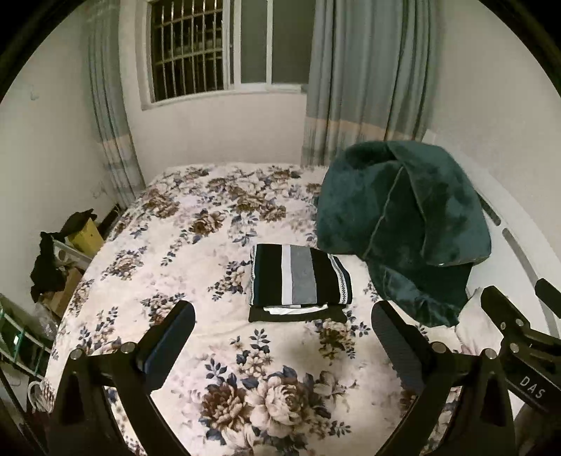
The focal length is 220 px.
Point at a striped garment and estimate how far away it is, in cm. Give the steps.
Pixel: (293, 279)
Edges: (250, 278), (350, 283)
Apparent span = √((350 − 250)² + (283 − 278)²) = 100 px
True span ≈ 30.1 cm
Distance = focal length × true span / apparent span = 220 × 30.1 / 100 = 66.2 cm
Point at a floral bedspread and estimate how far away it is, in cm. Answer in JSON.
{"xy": [310, 388], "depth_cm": 50.7}
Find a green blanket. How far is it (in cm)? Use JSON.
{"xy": [398, 205], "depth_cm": 79.1}
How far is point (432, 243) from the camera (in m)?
0.707
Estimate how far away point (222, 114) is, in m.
1.415
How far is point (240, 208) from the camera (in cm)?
106.7
